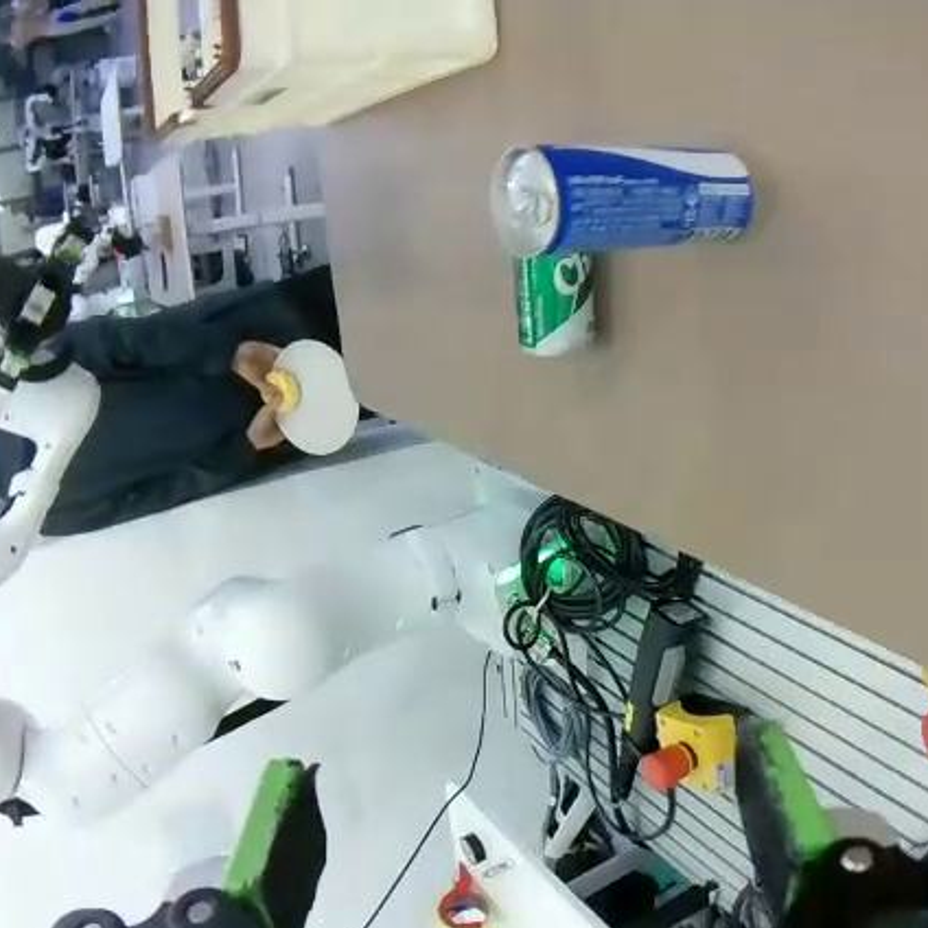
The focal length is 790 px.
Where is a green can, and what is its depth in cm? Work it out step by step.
Pixel: (552, 283)
Edge pixels: (518, 306), (592, 303)
Size in the image = sqrt((592 - 518)^2 + (306 - 303)^2) = 74 px
True size: about 4.9 cm
Depth = focal length * true size / size in the image = 790 * 4.9 / 74 = 52.3 cm
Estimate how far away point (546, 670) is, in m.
0.933
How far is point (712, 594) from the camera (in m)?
0.713
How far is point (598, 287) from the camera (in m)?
0.515
